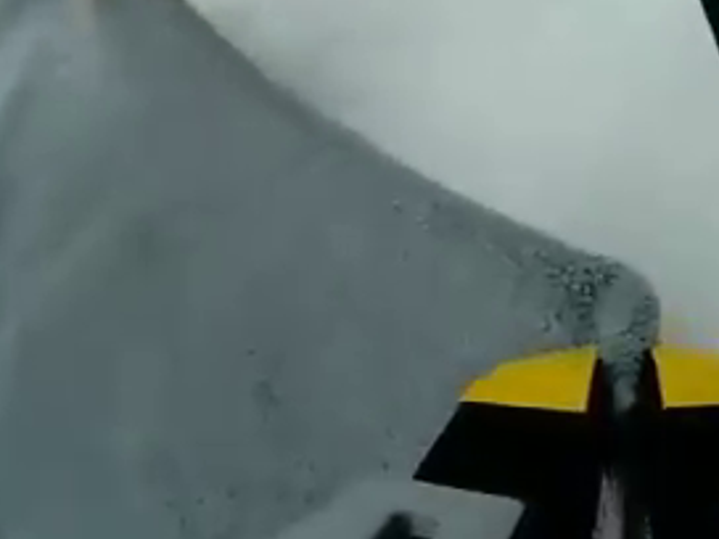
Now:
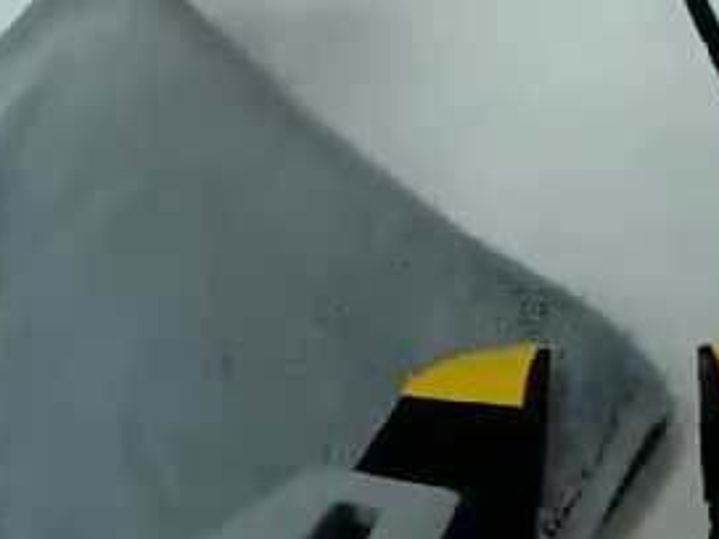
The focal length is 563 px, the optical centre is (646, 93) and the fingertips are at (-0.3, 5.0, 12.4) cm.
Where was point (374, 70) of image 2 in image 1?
[360, 77]
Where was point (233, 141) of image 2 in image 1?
[239, 144]
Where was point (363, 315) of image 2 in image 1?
[401, 321]
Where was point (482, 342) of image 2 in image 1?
[537, 341]
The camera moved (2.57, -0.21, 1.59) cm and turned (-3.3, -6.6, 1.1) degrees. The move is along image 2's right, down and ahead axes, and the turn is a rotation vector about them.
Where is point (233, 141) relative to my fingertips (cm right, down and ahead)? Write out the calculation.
Same point in image 1: (239, 144)
Lens distortion: too large to triangulate
Depth by eye ~ 16.1 cm
Right of the camera ~ -14.7 cm
Down from the camera ~ 1.7 cm
From the fingertips = (right, down, depth) - fingertips = (-14.7, 1.7, 16.1) - (-0.3, 5.0, 12.4) = (-14.4, -3.3, 3.7) cm
If I closed now, would that point be between the fingertips? no
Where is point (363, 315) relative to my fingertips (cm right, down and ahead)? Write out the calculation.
Same point in image 1: (401, 321)
Lens distortion: too large to triangulate
Depth by eye ~ 13.3 cm
Right of the camera ~ -7.8 cm
Down from the camera ~ 6.2 cm
From the fingertips = (right, down, depth) - fingertips = (-7.8, 6.2, 13.3) - (-0.3, 5.0, 12.4) = (-7.5, 1.2, 0.9) cm
If I closed now, would that point be between the fingertips? no
